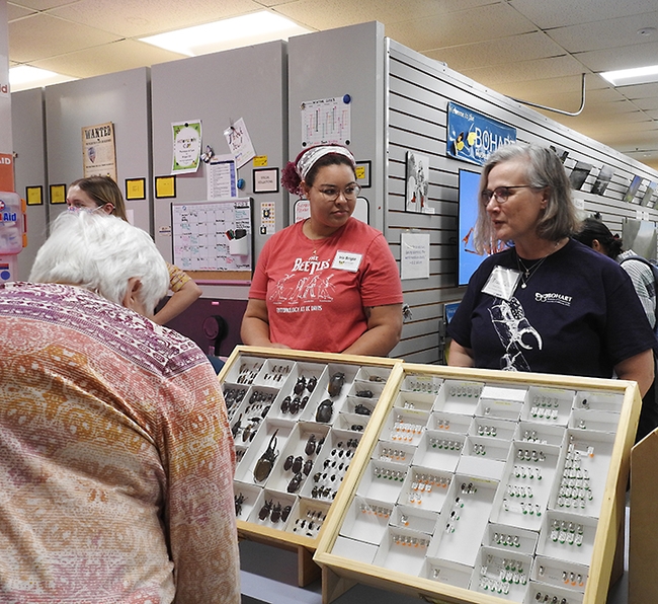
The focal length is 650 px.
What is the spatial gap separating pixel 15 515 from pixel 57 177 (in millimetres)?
4594

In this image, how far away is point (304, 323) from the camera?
2367 millimetres

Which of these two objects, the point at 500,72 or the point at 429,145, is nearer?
the point at 429,145

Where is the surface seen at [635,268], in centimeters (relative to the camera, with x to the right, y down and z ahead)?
(184, -20, 389)

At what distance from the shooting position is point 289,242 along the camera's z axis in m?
2.56

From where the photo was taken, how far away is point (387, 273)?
2412 millimetres

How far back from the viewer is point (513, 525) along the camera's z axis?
1358 mm

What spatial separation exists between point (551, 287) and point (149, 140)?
341 centimetres

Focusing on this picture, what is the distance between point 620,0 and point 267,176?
3.42 meters

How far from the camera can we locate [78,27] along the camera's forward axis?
19.8ft

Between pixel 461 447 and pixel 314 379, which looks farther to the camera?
pixel 314 379

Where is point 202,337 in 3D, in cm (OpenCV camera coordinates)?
(-84, 24, 433)

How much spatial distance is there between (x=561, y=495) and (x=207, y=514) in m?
0.75

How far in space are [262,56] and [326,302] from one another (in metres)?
2.23

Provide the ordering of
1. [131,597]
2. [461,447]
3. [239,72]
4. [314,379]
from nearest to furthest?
[131,597] → [461,447] → [314,379] → [239,72]

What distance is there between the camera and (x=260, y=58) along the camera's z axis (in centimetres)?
396

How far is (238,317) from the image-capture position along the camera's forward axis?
164 inches

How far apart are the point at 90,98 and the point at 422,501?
4371mm

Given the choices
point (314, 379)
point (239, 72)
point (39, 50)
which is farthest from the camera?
point (39, 50)

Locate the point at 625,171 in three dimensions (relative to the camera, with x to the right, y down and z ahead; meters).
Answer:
(4.43, -1.95, 9.66)

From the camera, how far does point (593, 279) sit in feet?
6.09

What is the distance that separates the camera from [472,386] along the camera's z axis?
66.3 inches
